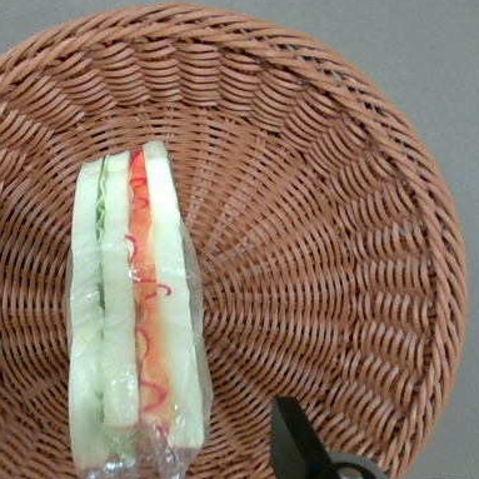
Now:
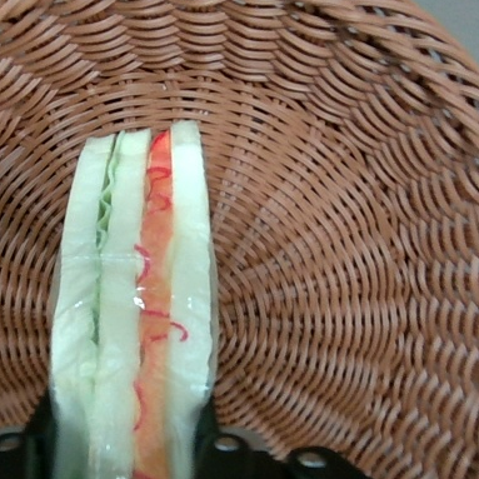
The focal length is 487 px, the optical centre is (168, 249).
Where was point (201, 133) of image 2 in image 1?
[170, 150]
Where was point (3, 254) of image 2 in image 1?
[22, 266]
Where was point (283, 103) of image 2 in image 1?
[232, 120]
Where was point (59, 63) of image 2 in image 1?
[53, 109]
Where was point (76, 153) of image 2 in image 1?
[74, 177]
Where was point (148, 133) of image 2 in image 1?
[127, 153]
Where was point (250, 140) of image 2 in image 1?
[210, 152]
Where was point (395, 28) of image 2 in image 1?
[303, 57]
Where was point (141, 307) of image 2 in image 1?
[135, 278]
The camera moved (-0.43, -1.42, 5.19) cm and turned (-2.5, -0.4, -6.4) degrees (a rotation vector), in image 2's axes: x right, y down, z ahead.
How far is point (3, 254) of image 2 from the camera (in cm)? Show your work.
Same point in image 1: (22, 266)
Lens distortion: small
Corrected for the turn = (22, 266) rotated by (2.5, 0.4, 6.4) degrees = (26, 229)
Shift in y = 229 - 254 = -25 px
Pixels from centre = 229 - 249 = -20 px
Depth = (focal length * move down - pixels from centre * move ahead) / shift = (487 * (-1.42) - (-20) * 5.19) / (-25) = (-691.54 - (-103.8)) / (-25) = -587.74 / (-25) = 23.5 cm
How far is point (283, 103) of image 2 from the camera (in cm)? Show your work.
Same point in image 1: (232, 120)
Lens distortion: small
Corrected for the turn = (232, 120) rotated by (2.5, 0.4, 6.4) degrees = (252, 105)
Shift in x = 252 - 283 = -31 px
Pixels from centre = 252 - 168 = 84 px
Depth = (focal length * move right - pixels from centre * move ahead) / shift = (487 * (-0.43) - 84 * 5.19) / (-31) = (-209.41 - 435.96) / (-31) = -645.37 / (-31) = 20.8 cm
